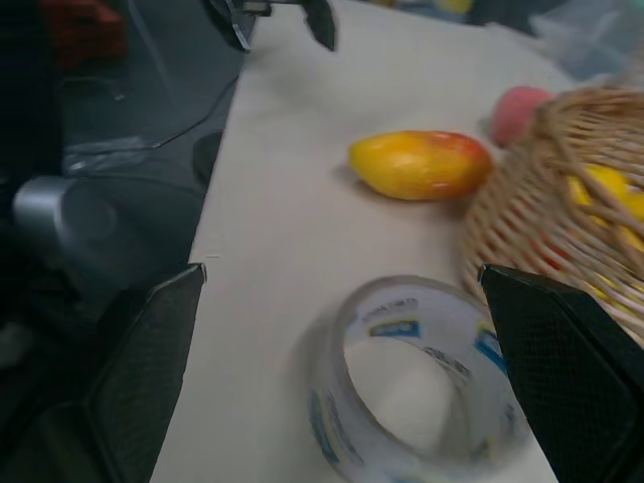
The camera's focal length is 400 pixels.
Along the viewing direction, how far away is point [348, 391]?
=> approximately 14.8 centimeters
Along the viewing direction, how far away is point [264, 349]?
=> approximately 20.4 centimeters
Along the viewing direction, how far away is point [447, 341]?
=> approximately 20.9 centimeters
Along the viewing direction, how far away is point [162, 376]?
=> approximately 7.3 centimeters
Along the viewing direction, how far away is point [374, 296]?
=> approximately 19.2 centimeters
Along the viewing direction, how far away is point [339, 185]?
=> approximately 30.9 centimeters
